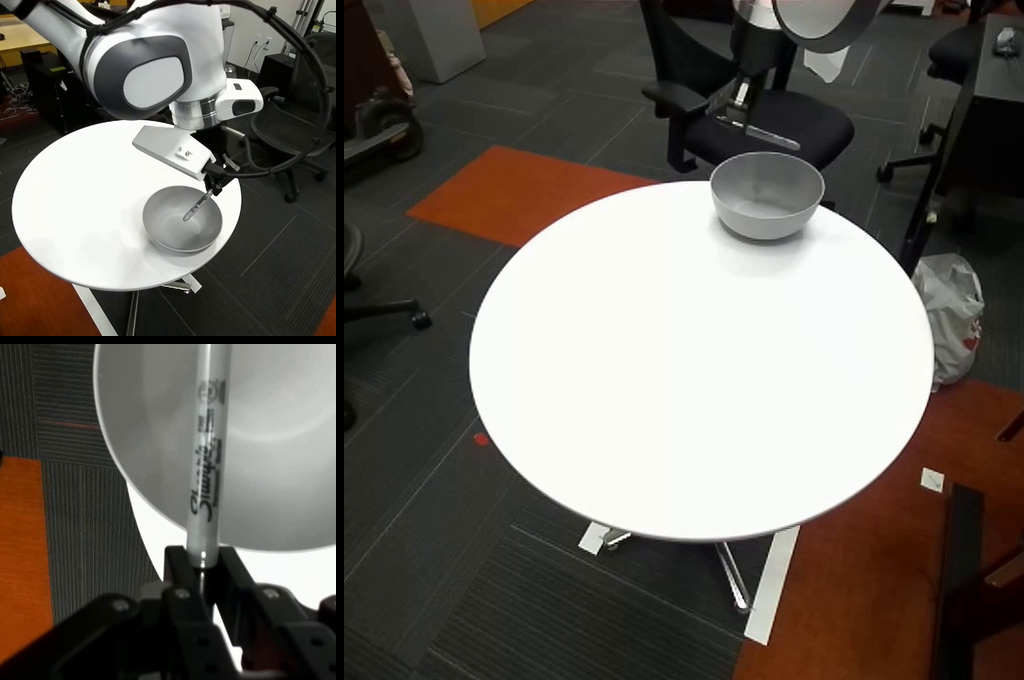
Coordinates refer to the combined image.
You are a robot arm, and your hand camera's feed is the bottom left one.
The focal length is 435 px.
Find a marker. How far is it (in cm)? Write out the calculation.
Location: (207, 442)
Opposite edges: (194, 439), (224, 441)
Size in pixels = √((224 − 194)² + (441 − 439)²) = 30 px
Physical size ≈ 1.0 cm
Depth = focal length × physical size ÷ size in pixels = 435 × 1.0 ÷ 30 = 14.5 cm
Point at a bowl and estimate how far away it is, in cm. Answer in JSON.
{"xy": [331, 513], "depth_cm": 23.3}
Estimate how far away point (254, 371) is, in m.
0.25
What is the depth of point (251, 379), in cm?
24.9
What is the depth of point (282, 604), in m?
0.12
